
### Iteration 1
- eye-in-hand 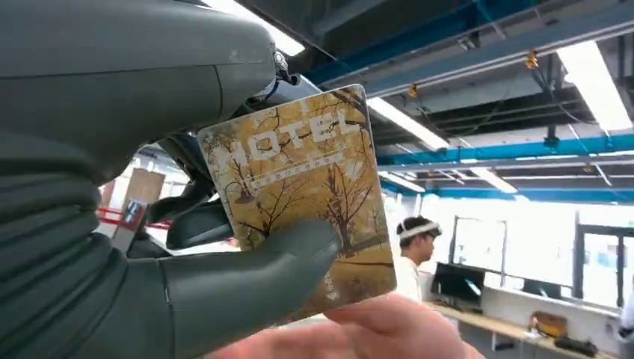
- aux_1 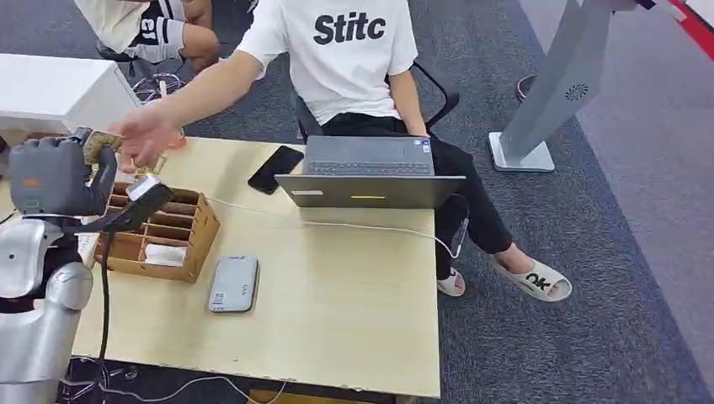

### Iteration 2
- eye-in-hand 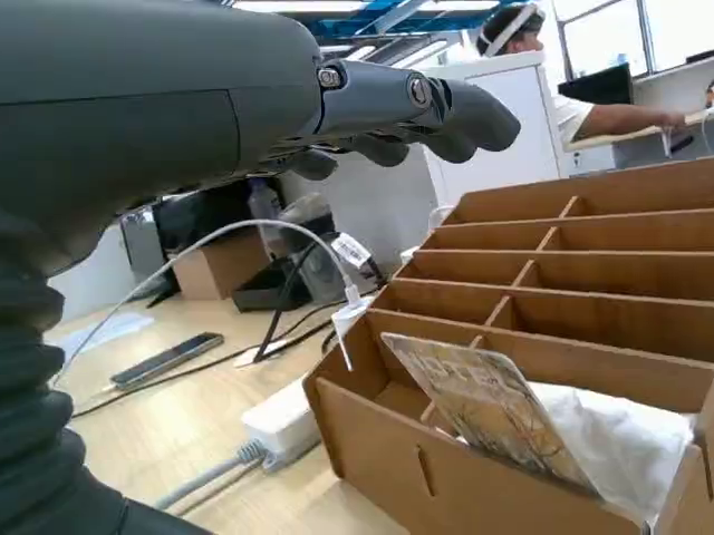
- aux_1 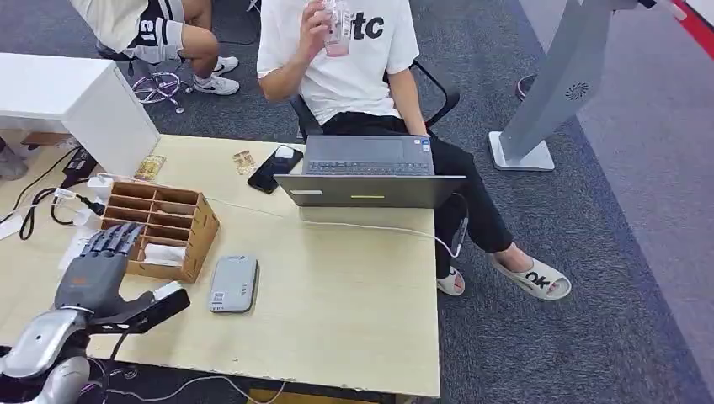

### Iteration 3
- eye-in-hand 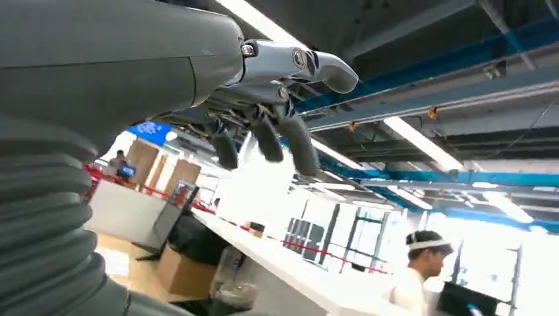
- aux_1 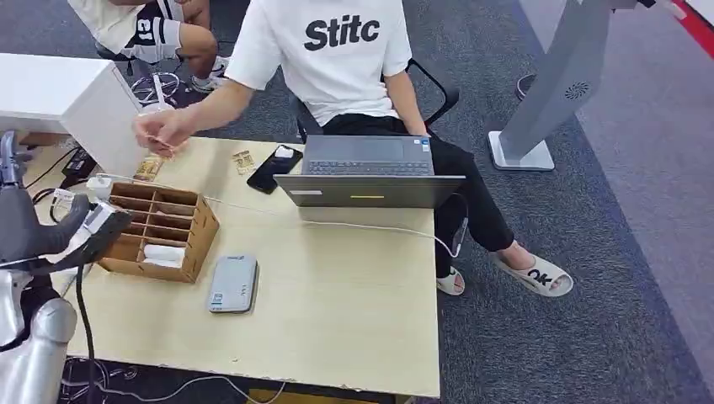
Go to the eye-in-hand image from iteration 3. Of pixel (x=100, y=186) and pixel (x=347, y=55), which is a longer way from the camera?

pixel (x=347, y=55)

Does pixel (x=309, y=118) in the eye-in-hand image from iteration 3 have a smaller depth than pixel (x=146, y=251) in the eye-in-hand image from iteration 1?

no

